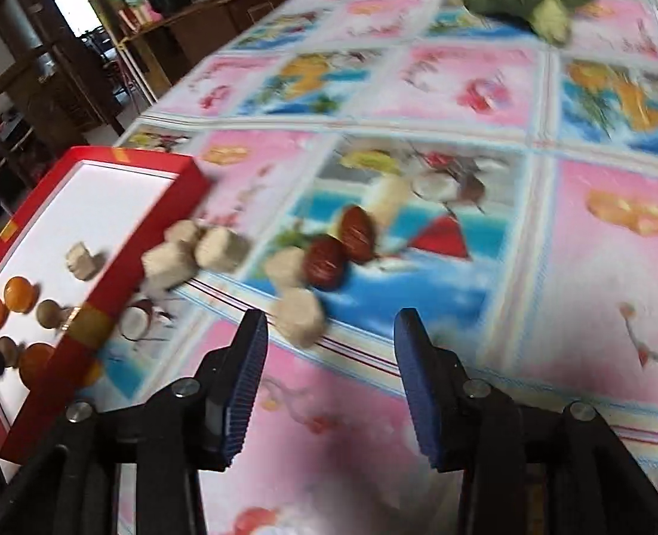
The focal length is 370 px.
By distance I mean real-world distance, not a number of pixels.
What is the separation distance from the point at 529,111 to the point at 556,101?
27mm

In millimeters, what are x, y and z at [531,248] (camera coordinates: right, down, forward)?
(94, -7, 152)

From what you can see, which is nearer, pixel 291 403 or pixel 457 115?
pixel 291 403

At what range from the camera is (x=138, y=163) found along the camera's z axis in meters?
0.292

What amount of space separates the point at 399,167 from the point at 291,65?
0.759 feet

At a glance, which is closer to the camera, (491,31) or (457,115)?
(457,115)

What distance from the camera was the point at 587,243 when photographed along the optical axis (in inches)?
5.57

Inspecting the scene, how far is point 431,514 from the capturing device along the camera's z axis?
10.7 cm

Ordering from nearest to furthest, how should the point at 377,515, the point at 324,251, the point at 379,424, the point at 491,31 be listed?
1. the point at 377,515
2. the point at 379,424
3. the point at 324,251
4. the point at 491,31

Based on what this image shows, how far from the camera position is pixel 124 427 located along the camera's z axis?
6.9cm

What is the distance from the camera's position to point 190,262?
20.7cm

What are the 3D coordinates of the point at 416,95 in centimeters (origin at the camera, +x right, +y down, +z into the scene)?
(6.7, -12.8, 24.9)

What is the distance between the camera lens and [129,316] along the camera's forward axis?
0.212 meters

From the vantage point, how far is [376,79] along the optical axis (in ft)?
0.922

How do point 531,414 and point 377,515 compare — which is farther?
point 377,515

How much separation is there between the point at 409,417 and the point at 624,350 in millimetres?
93

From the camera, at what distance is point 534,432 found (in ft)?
0.226

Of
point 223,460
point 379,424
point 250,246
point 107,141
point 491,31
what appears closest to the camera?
point 223,460

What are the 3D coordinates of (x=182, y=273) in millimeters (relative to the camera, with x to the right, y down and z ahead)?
(-86, 5, 205)

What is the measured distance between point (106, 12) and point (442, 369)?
2406mm

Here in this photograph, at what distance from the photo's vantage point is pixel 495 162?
187 millimetres

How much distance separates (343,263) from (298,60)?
0.297m

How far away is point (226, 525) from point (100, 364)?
13.4 centimetres
